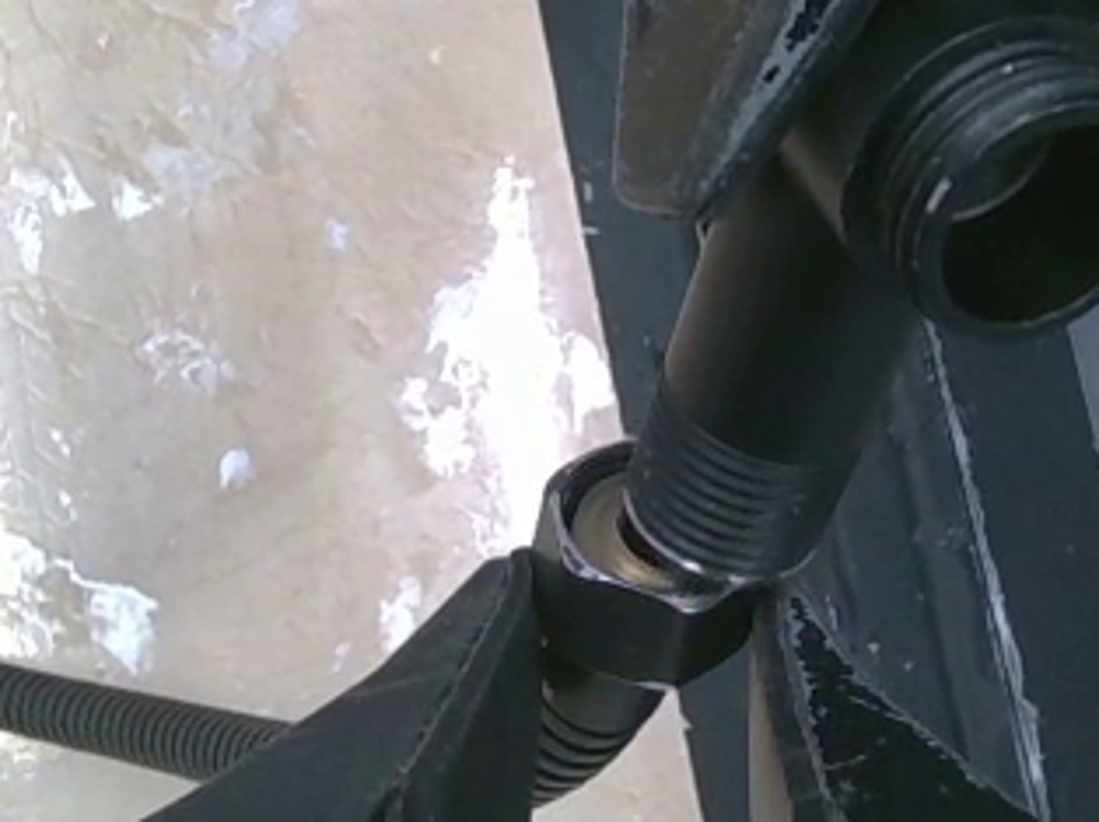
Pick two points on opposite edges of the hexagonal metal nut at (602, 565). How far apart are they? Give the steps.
Real size ≈ 2.3 cm
Opposite edges: (543, 494), (694, 674)
Size in the image = √((694 - 543)² + (674 - 494)²) = 235 px
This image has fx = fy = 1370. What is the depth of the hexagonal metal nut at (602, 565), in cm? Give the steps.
Depth = focal length · real size / size in the image = 1370 · 2.3 / 235 = 13.4 cm
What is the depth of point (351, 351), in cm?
37.8
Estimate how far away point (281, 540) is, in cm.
36.2
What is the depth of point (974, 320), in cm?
9.7
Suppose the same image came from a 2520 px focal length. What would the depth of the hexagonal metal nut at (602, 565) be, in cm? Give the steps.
Depth = focal length · real size / size in the image = 2520 · 2.3 / 235 = 24.7 cm
